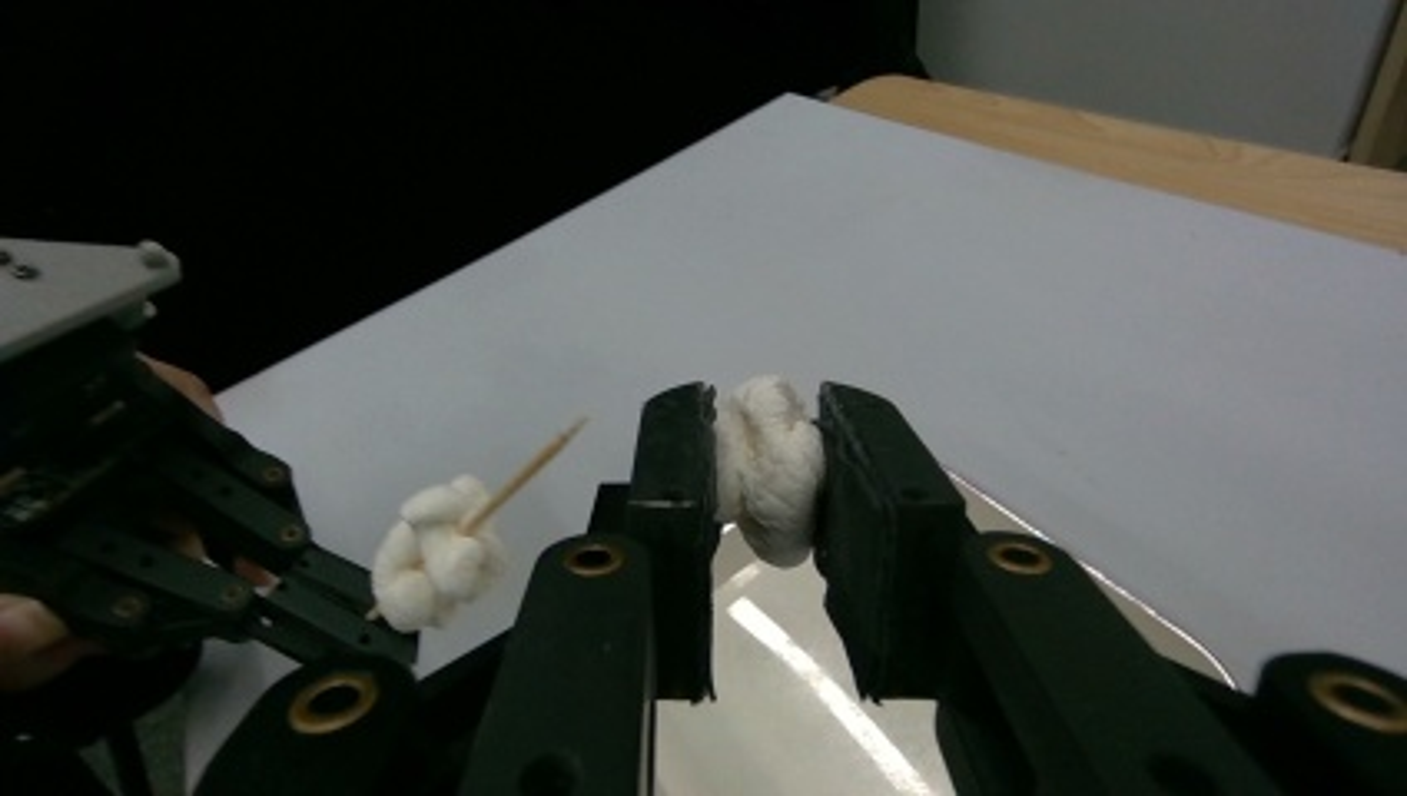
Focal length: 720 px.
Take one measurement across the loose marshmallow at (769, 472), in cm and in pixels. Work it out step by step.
Real size: about 2.7 cm
Edge pixels: (769, 376), (769, 565)
Size in pixels = 565 - 376 = 189 px
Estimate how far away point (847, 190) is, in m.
0.45
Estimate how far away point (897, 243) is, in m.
0.39
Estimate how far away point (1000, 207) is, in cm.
39.4
